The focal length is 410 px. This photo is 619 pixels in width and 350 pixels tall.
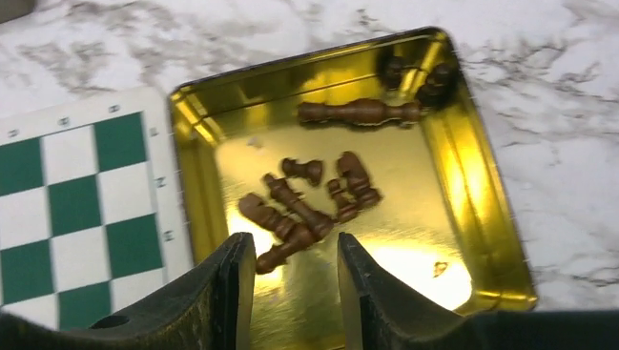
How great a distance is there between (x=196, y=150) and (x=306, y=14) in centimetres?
13.2

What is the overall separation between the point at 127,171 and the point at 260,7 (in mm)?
154

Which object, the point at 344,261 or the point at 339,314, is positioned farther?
the point at 339,314

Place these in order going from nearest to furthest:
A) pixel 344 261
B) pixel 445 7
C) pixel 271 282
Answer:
pixel 344 261
pixel 271 282
pixel 445 7

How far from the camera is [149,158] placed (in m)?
0.287

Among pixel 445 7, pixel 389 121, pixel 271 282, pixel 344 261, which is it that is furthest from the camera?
pixel 445 7

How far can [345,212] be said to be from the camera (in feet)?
0.855

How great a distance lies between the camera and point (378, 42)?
0.245 metres

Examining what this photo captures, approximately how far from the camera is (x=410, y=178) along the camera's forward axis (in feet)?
0.900

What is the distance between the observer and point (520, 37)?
0.978 feet

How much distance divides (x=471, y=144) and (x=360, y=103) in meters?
0.074

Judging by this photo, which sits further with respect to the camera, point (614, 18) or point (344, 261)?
point (614, 18)

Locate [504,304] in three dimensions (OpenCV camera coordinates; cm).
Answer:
(10.8, 7.2, 22.6)

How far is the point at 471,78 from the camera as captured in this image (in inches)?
11.49

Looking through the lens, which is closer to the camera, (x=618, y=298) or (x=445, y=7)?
(x=618, y=298)

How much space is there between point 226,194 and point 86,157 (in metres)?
0.105

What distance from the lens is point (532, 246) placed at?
0.864 feet

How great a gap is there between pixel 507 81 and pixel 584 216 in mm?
103

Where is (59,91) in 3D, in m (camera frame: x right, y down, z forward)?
(-0.183, -0.061, 0.302)

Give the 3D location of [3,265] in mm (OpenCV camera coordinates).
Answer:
(-206, 61, 273)

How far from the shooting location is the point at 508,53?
295 millimetres

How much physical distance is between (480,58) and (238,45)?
17.3 cm

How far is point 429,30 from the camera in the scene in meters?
0.242
